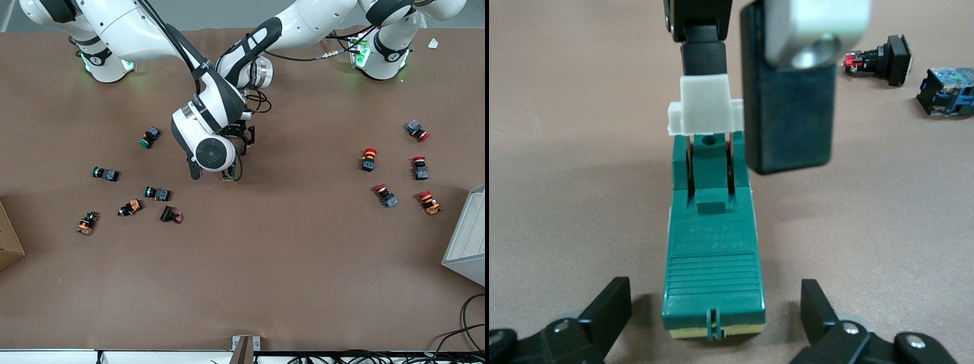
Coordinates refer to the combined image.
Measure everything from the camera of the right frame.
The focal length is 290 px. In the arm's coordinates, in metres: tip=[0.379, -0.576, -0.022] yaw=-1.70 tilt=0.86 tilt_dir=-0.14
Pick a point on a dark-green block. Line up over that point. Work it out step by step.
Dark-green block: at (713, 257)
Spot straight below the gripper: (715, 296)
Offset right in the image ≈ 0.002 m
Offset up in the image ≈ 0.001 m
Image right, in the arm's axes = (cos(yaw), sin(yaw)) = (cos(-1.70), sin(-1.70)) = (-0.129, -0.992)
Image up, in the arm's axes = (-sin(yaw), cos(yaw)) = (0.992, -0.129)
Move = offset right * image right + offset up * image up = 0.002 * (-0.129, -0.992) + 0.001 * (0.992, -0.129) = (0.001, -0.002) m
Goal = tip + move = (0.379, -0.576) + (0.001, -0.002) = (0.380, -0.578) m
Distance to move = sqrt(0.001^2 + (-0.002)^2) = 0.002 m
Lined up before moving (within 0.02 m)? 0.002 < 0.02, so yes
